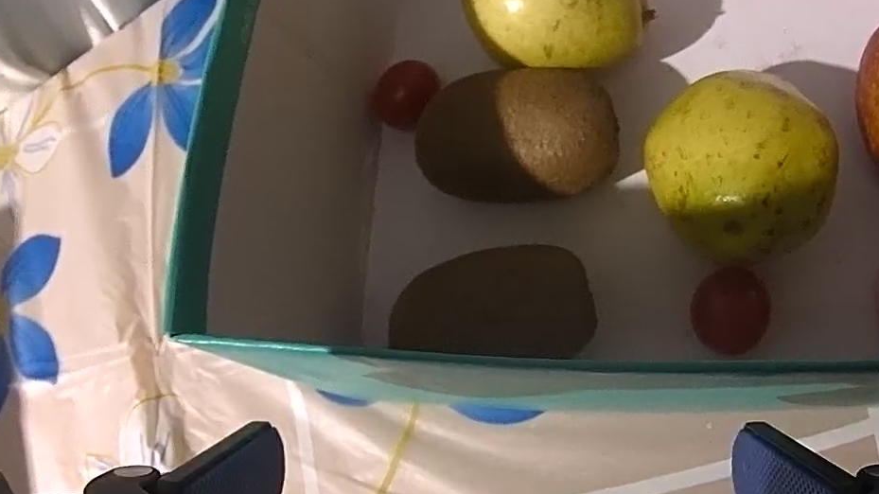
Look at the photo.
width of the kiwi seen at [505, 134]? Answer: 4.4 centimeters.
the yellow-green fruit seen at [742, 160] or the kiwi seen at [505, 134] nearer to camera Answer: The yellow-green fruit.
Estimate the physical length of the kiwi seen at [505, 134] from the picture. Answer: 6.9 centimeters.
